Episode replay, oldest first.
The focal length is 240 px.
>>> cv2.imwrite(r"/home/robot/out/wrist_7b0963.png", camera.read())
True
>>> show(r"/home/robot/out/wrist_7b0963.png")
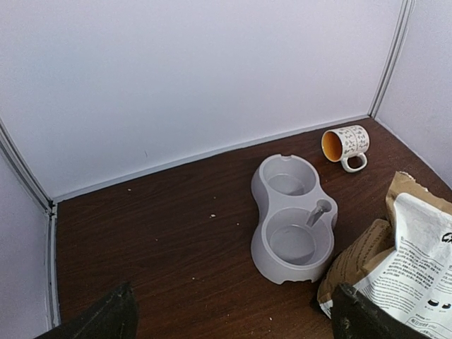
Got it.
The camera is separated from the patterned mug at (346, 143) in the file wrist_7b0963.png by 56.5 centimeters.
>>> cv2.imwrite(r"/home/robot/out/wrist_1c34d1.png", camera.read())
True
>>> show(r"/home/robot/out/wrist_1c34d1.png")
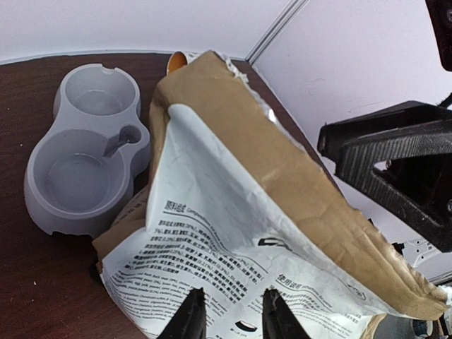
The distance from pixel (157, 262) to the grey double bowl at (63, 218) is 17.1 centimeters.
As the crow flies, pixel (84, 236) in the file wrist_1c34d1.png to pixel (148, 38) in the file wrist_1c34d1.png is 49.2 centimeters.
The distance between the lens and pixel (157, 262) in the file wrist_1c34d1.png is 12.9 centimeters.
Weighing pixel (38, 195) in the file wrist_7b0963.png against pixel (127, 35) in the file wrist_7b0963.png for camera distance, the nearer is pixel (127, 35) in the file wrist_7b0963.png.
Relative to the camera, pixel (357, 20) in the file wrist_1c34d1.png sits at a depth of 53.5 centimeters.
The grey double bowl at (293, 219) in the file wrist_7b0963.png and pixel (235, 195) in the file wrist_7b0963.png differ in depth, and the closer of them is the grey double bowl at (293, 219) in the file wrist_7b0963.png.
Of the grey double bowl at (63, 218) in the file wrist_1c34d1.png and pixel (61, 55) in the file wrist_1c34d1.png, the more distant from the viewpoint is pixel (61, 55) in the file wrist_1c34d1.png.
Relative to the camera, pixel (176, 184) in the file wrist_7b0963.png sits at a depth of 54.9 centimeters.
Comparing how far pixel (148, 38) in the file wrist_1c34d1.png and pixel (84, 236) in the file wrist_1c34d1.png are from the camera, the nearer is pixel (84, 236) in the file wrist_1c34d1.png.
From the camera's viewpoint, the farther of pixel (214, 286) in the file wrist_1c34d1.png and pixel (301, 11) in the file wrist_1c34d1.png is pixel (301, 11) in the file wrist_1c34d1.png.
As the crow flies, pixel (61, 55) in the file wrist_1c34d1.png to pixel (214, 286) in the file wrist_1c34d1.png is 53.0 centimeters.
